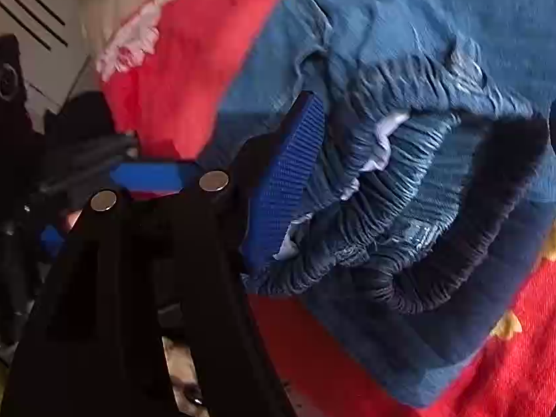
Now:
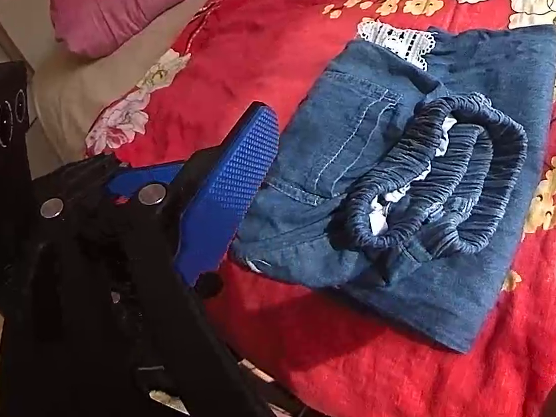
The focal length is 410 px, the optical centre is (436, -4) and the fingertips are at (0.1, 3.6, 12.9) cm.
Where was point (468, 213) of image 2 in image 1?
[431, 244]
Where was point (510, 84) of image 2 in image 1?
[554, 3]
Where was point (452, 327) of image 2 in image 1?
[405, 380]
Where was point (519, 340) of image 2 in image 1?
[501, 404]
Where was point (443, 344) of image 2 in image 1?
[392, 397]
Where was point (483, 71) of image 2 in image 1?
out of view
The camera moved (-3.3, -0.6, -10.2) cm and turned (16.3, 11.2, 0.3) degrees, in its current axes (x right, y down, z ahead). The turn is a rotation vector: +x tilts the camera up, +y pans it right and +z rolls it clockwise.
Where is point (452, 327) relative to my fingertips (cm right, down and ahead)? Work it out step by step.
In image 1: (405, 380)
Lens distortion: too large to triangulate
Depth by eye ≈ 15.4 cm
Right of the camera ≈ 0.8 cm
Down from the camera ≈ 16.4 cm
Offset = (right, down, depth) − fingertips = (0.8, 16.4, 15.4) − (0.1, 3.6, 12.9) = (0.7, 12.8, 2.5) cm
If I closed now, would that point be between the fingertips? no
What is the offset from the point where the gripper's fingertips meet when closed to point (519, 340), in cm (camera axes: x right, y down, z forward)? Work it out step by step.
In image 1: (501, 404)
Lens distortion: too large to triangulate
Depth by eye ≈ 15.0 cm
Right of the camera ≈ 4.2 cm
Down from the camera ≈ 17.4 cm
Offset = (right, down, depth) − fingertips = (4.2, 17.4, 15.0) − (0.1, 3.6, 12.9) = (4.1, 13.8, 2.1) cm
If I closed now, would that point be between the fingertips? no
